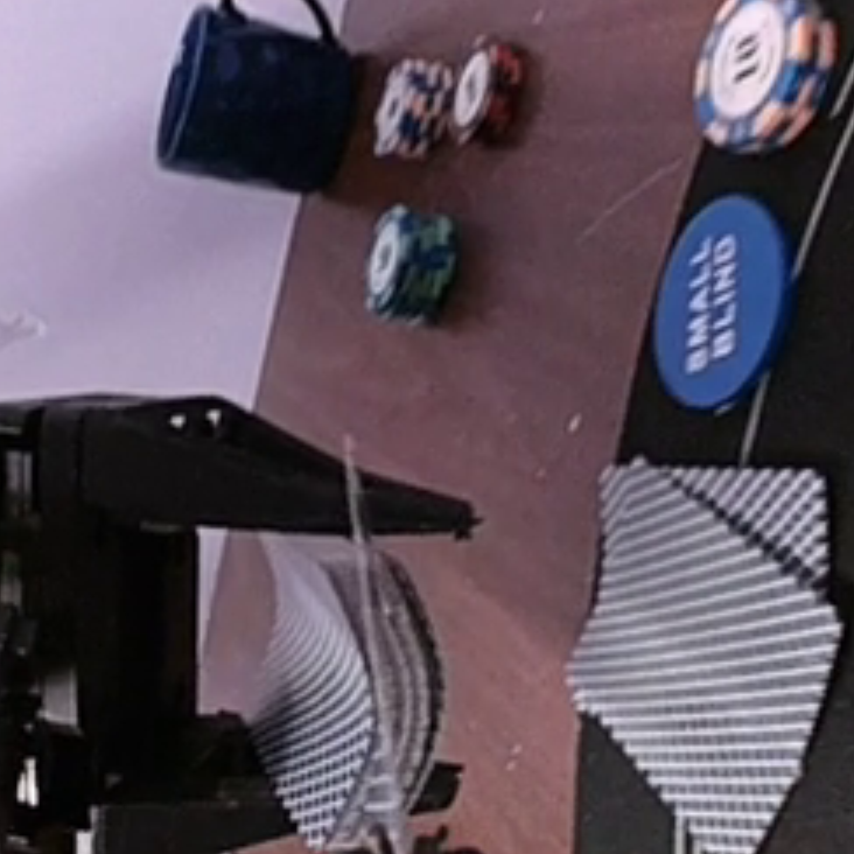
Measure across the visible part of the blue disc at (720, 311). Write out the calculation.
Actual size ≈ 4.8 cm
Edges: (696, 409), (748, 201)
Apparent size = √((748 - 696)² + (409 - 201)²) = 214 px
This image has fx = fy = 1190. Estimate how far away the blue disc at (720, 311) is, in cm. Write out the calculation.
Distance = focal length · actual size / apparent size = 1190 · 4.8 / 214 = 26.7 cm
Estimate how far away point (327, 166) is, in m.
0.611
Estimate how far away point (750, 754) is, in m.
0.217
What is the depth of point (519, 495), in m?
0.347
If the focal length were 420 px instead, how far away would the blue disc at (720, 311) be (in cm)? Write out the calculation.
Distance = focal length · actual size / apparent size = 420 · 4.8 / 214 = 9.4 cm
